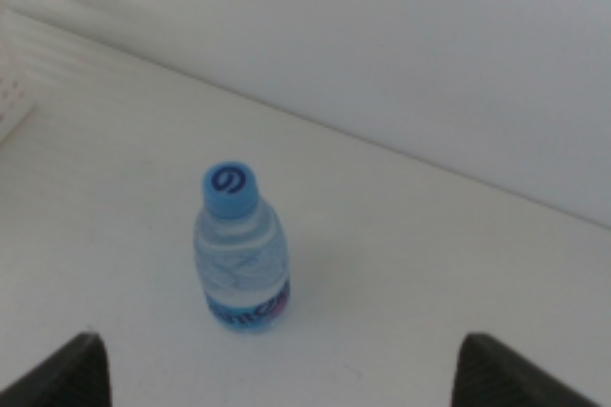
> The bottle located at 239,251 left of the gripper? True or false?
True.
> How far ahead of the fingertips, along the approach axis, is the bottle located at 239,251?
21.6 cm.
